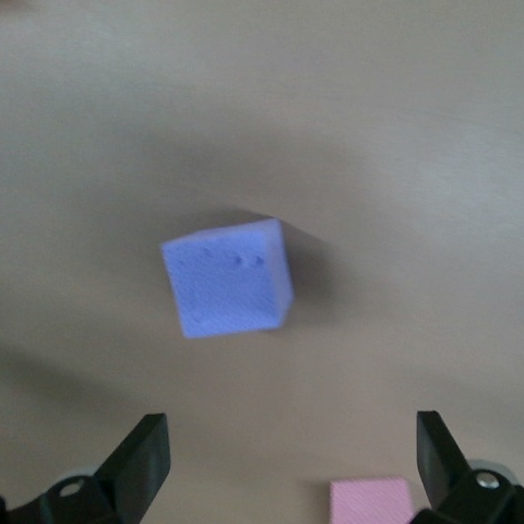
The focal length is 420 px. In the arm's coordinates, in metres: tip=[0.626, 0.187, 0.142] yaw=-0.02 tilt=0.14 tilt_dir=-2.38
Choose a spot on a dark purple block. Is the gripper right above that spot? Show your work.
Dark purple block: at (228, 278)
Going straight down, the gripper lands at: (323, 304)
Error right in the picture ≈ -0.049 m
Error up in the picture ≈ 0.034 m
Picture right, in the arm's axes = (cos(yaw), sin(yaw)) = (cos(-0.02), sin(-0.02)) = (1.000, -0.020)
Picture up, in the arm's axes = (-sin(yaw), cos(yaw)) = (0.020, 1.000)
Move = error right × picture right + error up × picture up = -0.049 × (1.000, -0.020) + 0.034 × (0.020, 1.000) = (-0.048, 0.035) m
Target = tip + move = (0.626, 0.187) + (-0.048, 0.035) = (0.578, 0.222) m
Distance to move = √((-0.048)² + 0.035²) = 0.059 m
Lined up (within 0.02 m)? 0.059 ≥ 0.02, so no
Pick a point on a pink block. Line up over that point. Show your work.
Pink block: at (370, 500)
Going straight down, the gripper lands at: (323, 304)
Error right in the picture ≈ 0.035 m
Error up in the picture ≈ -0.149 m
Picture right, in the arm's axes = (cos(yaw), sin(yaw)) = (cos(-0.02), sin(-0.02)) = (1.000, -0.020)
Picture up, in the arm's axes = (-sin(yaw), cos(yaw)) = (0.020, 1.000)
Move = error right × picture right + error up × picture up = 0.035 × (1.000, -0.020) + (-0.149) × (0.020, 1.000) = (0.032, -0.150) m
Target = tip + move = (0.626, 0.187) + (0.032, -0.150) = (0.658, 0.037) m
Distance to move = √(0.032² + (-0.150)²) = 0.153 m
Lined up to begin with (within 0.02 m)? 0.153 ≥ 0.02, so no
